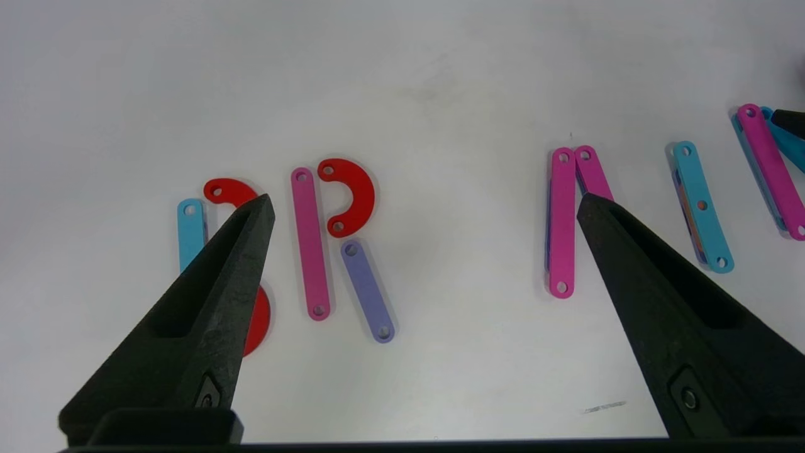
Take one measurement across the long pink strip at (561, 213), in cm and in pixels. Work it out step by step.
Physical size: about 13.0 cm
Endpoints: (560, 297), (563, 148)
Size in pixels = sqrt((563 - 560)^2 + (297 - 148)^2) = 149 px
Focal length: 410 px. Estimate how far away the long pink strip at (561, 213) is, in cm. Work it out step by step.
Depth = focal length * physical size / size in pixels = 410 * 13.0 / 149 = 35.8 cm
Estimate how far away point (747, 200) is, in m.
0.361
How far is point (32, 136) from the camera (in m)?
0.355
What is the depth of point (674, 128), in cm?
37.5
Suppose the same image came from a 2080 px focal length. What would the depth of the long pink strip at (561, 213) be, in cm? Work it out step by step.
Depth = focal length * physical size / size in pixels = 2080 * 13.0 / 149 = 181.5 cm
